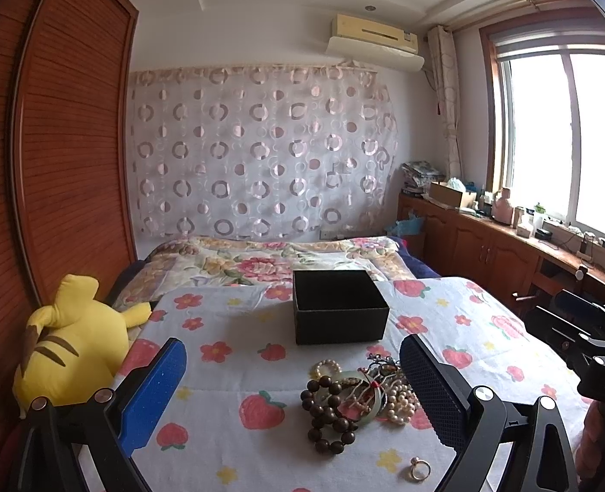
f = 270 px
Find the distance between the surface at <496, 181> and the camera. About 1.640 meters.
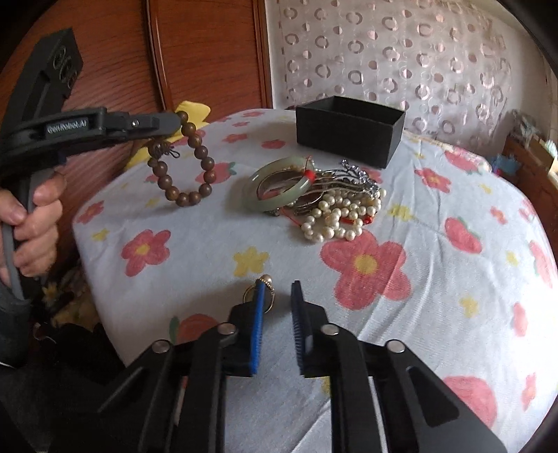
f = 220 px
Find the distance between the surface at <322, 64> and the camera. About 1.542 meters.
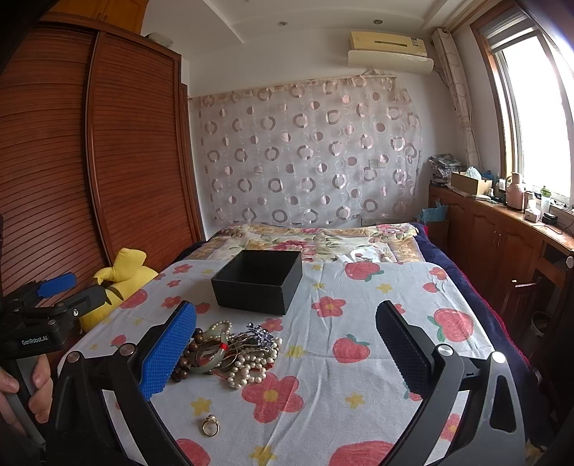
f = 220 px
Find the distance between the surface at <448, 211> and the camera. About 1.521 meters.
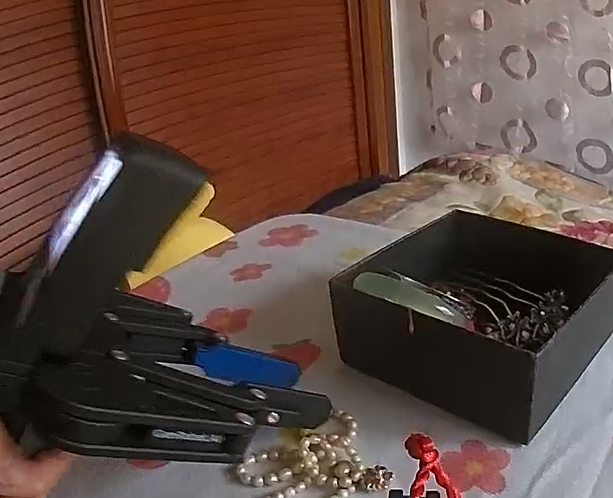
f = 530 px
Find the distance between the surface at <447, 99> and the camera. About 2.216 meters.
